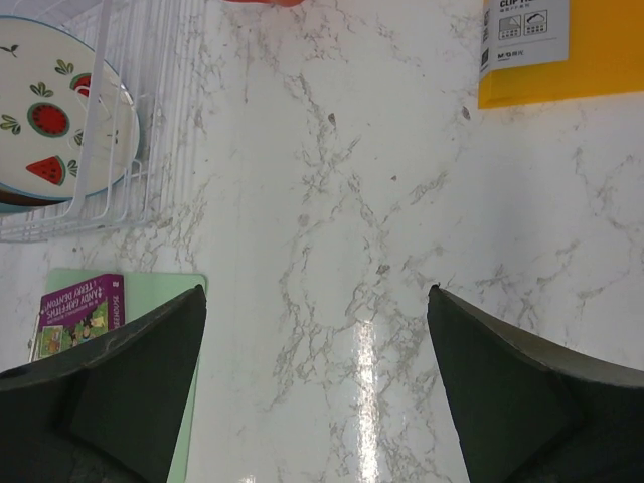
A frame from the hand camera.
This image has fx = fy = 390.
Q: What's the range from the camera to the spot at 577,266? Report lengths in millimeters. A rough figure will do.
A: 276 mm
Q: Is the distance from the camera to the spot at 297,125 smaller than the distance from the camera to the spot at 41,423? Return a boolean.
A: false
Q: Tell me the distance between the spot at 577,266 and the spot at 634,300. Report lengths in millimeters. A rough figure will do.
A: 39 mm
Q: Please estimate how far the spot at 297,125 lies from the spot at 41,423. Report lengths in millimeters. A rough figure will do.
A: 382 mm
Q: I want to know how far the spot at 287,347 is from the spot at 566,143. Report lengths in millimeters. A rough figure will do.
A: 287 mm
Q: Determine whether the spot at 256,390 is positioned at a distance of less than 200 mm from the camera. Return a boolean.
A: false
Q: Estimate how far from the lens the spot at 566,143 is. Report lengths in millimeters. A rough figure will do.
A: 293 mm
Q: Could you estimate how far the spot at 287,347 is from the camera? Report lengths in millimeters. A rough figure will do.
A: 370 mm
